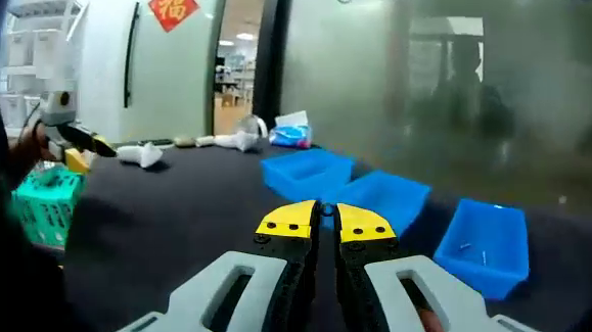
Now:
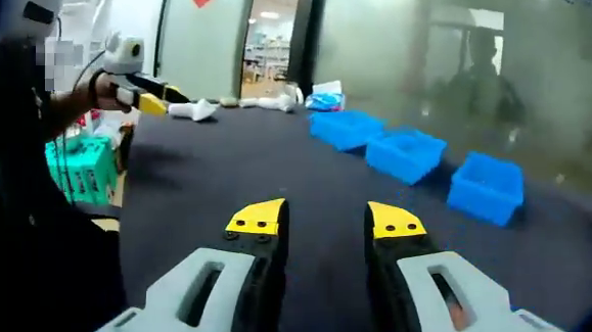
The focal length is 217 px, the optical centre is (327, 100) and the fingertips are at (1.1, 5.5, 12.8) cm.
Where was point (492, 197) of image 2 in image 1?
[490, 275]
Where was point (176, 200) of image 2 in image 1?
[118, 266]
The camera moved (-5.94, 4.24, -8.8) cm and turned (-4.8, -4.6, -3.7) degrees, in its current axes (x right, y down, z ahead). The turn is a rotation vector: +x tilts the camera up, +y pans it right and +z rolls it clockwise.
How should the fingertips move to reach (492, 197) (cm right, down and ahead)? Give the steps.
In image 1: (490, 275)
Lens distortion: too large to triangulate
Depth by eye ≈ 21.3 cm
Right of the camera ≈ 22.7 cm
Down from the camera ≈ 13.4 cm
From the fingertips = (right, down, depth) - fingertips = (22.7, 13.4, 21.3) - (1.1, 5.5, 12.8) = (21.6, 7.9, 8.5) cm
Between the fingers? no
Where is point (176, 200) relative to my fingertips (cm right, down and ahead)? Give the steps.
In image 1: (118, 266)
Lens distortion: too large to triangulate
Depth by eye ≈ 19.6 cm
Right of the camera ≈ -18.5 cm
Down from the camera ≈ 12.2 cm
From the fingertips = (right, down, depth) - fingertips = (-18.5, 12.2, 19.6) - (1.1, 5.5, 12.8) = (-19.6, 6.7, 6.8) cm
Between the fingers? no
